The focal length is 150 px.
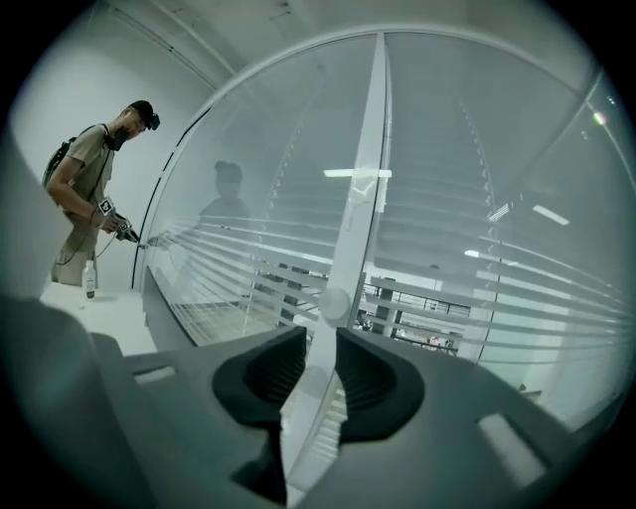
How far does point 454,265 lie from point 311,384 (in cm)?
22.2

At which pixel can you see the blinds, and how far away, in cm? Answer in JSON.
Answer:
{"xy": [248, 259], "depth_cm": 25.3}

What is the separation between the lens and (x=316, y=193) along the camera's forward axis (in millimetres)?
224

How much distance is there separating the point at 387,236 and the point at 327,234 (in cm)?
7.8

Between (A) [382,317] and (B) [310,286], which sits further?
(B) [310,286]

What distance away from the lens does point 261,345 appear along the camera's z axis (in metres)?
0.071

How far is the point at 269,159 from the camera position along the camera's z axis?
292mm

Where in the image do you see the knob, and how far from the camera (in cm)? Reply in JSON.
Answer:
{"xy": [333, 302], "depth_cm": 14.8}

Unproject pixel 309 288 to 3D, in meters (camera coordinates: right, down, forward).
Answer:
(-0.012, 0.047, 0.195)

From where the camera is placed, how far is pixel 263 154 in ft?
1.005

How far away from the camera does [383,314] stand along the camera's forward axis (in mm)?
157

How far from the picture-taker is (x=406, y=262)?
16.1cm

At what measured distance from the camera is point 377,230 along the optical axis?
175 millimetres

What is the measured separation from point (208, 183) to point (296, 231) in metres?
0.413

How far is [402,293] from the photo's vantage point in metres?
0.156

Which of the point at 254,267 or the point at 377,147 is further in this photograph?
the point at 254,267

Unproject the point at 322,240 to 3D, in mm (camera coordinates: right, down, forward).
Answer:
(6, -19, 203)

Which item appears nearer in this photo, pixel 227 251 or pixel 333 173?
pixel 333 173

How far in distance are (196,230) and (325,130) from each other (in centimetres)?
42.8
